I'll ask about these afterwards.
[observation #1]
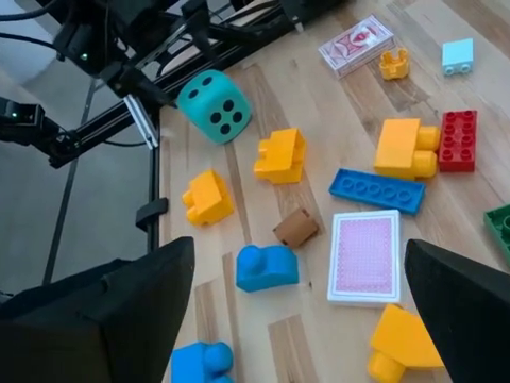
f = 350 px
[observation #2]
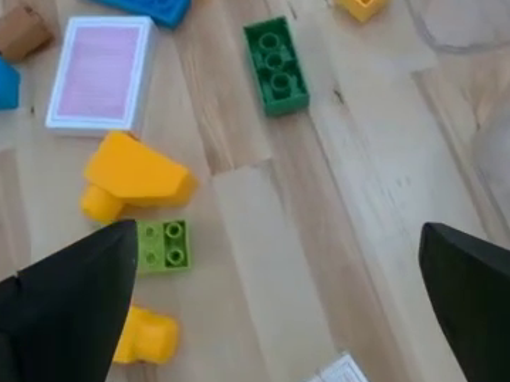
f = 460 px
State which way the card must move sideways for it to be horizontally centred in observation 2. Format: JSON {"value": "right"}
